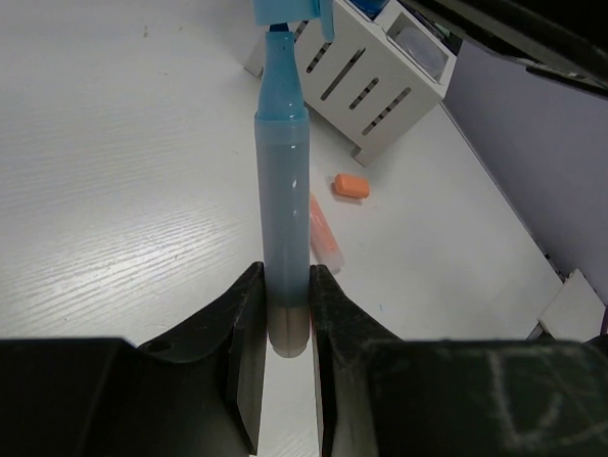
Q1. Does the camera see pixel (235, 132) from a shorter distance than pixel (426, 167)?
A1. yes

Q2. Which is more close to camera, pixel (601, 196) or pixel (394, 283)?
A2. pixel (394, 283)

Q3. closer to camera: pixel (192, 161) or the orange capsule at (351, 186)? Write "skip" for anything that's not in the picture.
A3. pixel (192, 161)

